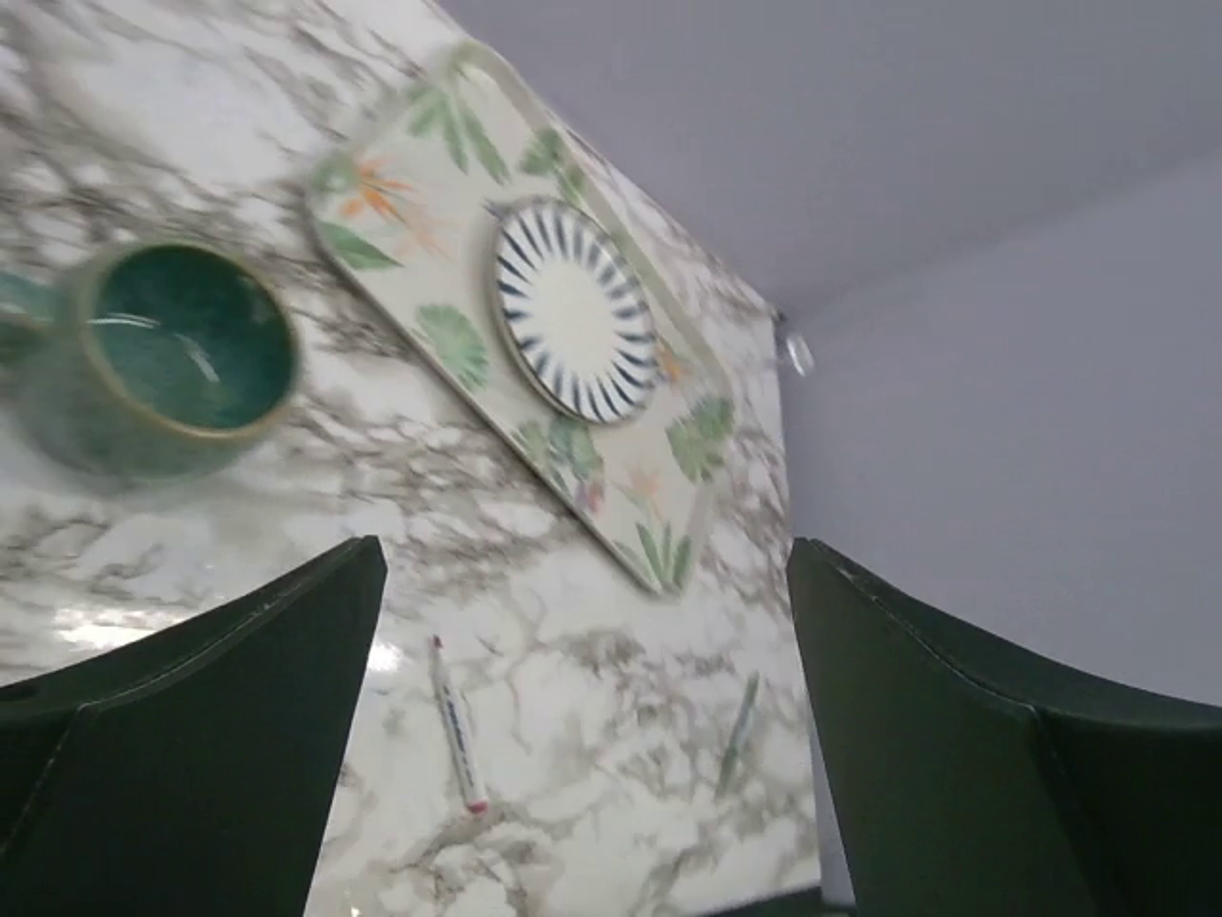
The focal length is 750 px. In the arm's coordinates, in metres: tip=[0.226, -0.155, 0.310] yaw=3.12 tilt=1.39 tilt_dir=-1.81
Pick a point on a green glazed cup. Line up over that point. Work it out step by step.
Green glazed cup: at (155, 362)
Going straight down, the gripper lands at: (77, 685)
Offset right in the image ≈ -0.009 m (measured parallel to the ground, though from here the point appears right of the landing spot)
Offset up in the image ≈ 0.153 m
Image right, in the arm's axes = (cos(yaw), sin(yaw)) = (cos(3.12), sin(3.12)) = (-1.000, 0.022)
Image up, in the arm's axes = (-sin(yaw), cos(yaw)) = (-0.022, -1.000)
Move = offset right · image right + offset up · image up = -0.009 · (-1.000, 0.022) + 0.153 · (-0.022, -1.000) = (0.006, -0.153) m
Goal = tip + move = (0.226, -0.155) + (0.006, -0.153) = (0.232, -0.308) m
Distance to move = √(0.006² + (-0.153)²) = 0.153 m
Lined up to begin with (within 0.02 m)? 0.153 ≥ 0.02, so no
